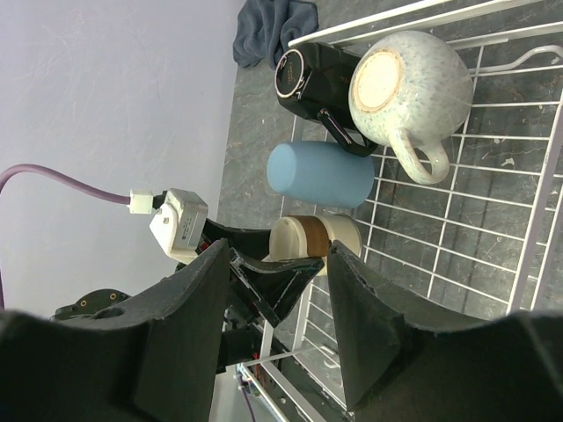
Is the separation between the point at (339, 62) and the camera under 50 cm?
Yes.
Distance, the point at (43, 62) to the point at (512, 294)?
798 mm.
